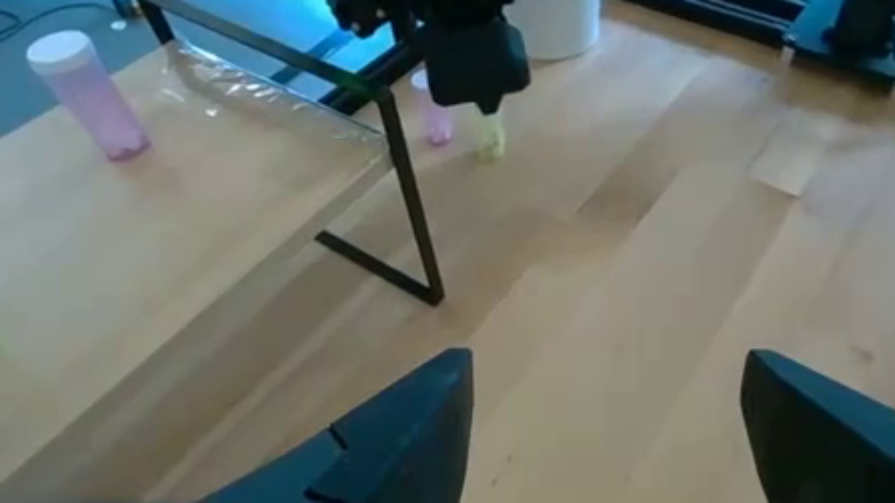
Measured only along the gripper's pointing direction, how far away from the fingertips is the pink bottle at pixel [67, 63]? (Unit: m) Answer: 0.223 metres or so.
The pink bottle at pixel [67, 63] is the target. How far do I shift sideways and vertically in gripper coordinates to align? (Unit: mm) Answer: Shift 239 millimetres to the left and 47 millimetres up.
